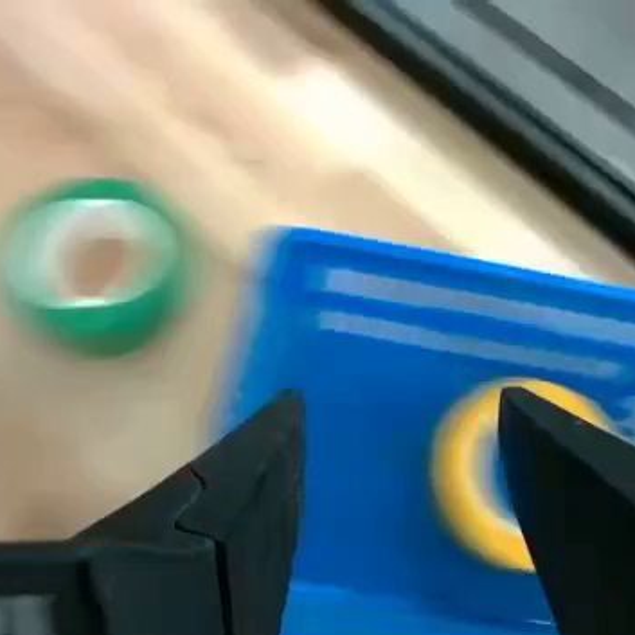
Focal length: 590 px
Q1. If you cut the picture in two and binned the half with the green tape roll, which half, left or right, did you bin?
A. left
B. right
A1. A

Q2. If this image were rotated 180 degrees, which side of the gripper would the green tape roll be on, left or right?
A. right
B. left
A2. A

